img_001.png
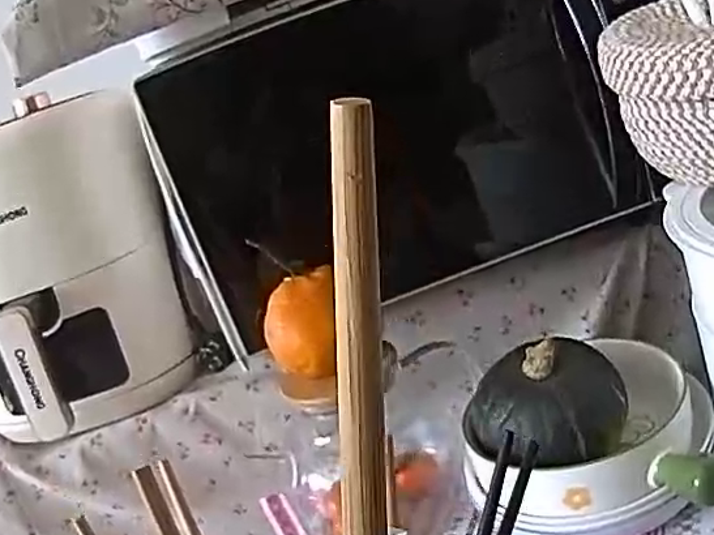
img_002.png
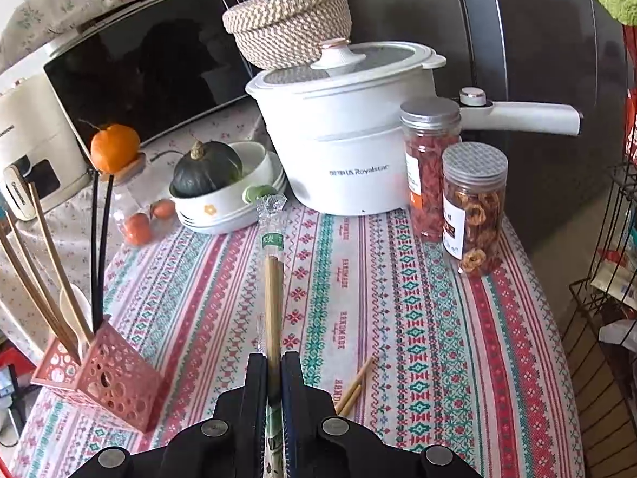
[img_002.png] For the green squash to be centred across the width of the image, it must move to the right.
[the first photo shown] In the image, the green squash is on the right.
